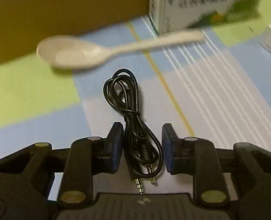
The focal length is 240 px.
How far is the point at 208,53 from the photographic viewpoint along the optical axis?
215 mm

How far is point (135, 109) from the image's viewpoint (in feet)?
0.593

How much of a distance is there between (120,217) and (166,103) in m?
0.142

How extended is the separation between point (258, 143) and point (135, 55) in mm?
132

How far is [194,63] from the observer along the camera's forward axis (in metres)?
0.210

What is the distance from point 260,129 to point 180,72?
84mm

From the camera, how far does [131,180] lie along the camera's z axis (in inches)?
6.52

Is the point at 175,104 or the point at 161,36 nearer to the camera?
the point at 175,104

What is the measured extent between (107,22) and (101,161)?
6.38 inches

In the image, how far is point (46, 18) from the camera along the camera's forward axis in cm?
19.0

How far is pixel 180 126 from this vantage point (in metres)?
0.185

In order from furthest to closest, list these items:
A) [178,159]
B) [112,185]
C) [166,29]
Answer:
[166,29] → [112,185] → [178,159]

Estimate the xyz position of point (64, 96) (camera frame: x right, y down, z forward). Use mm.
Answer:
(-60, -10, 198)

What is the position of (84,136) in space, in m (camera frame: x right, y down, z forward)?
(-0.039, 0.021, 0.183)

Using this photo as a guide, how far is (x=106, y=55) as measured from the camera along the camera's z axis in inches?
8.38

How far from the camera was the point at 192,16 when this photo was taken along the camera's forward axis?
0.206m

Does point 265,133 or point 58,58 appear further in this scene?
point 58,58
